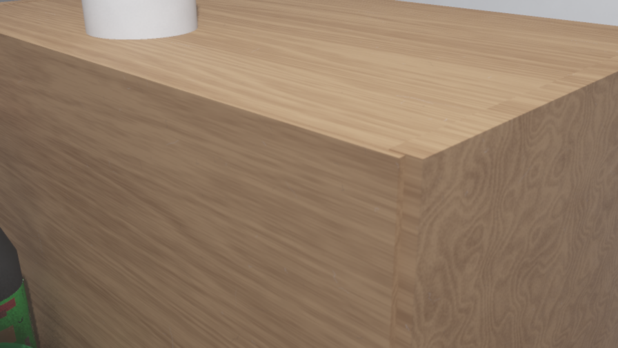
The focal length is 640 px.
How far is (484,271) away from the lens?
26.6cm

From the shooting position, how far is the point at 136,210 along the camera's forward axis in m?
0.353

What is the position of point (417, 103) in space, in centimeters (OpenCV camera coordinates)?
(4.5, -2.9, 26.8)

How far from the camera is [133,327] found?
1.314 ft

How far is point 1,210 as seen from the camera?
52.3 centimetres

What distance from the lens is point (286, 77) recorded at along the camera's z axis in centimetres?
30.8

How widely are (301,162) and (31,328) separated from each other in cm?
35.3

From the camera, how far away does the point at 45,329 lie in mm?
529

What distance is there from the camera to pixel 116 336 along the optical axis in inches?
16.68

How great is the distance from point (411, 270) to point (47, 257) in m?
0.342

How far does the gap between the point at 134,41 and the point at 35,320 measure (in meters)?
0.281

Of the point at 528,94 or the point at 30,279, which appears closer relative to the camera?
the point at 528,94

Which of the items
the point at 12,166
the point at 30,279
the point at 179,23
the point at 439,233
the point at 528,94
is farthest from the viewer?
the point at 30,279

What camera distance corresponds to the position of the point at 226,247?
29.9cm

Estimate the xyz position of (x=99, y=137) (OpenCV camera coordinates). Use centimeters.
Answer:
(-11.7, -2.1, 36.0)

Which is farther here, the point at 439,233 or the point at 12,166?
the point at 12,166

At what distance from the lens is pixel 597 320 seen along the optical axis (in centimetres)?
41.1

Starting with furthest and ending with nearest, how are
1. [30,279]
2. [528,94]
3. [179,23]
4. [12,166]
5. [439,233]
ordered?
[30,279], [12,166], [179,23], [528,94], [439,233]

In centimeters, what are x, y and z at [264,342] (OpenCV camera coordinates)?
(-2.1, 7.8, 29.9)

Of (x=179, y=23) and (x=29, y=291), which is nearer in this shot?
(x=179, y=23)

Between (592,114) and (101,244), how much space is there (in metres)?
0.289

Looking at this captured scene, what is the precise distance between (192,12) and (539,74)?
8.82 inches

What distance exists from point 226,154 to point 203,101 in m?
0.025
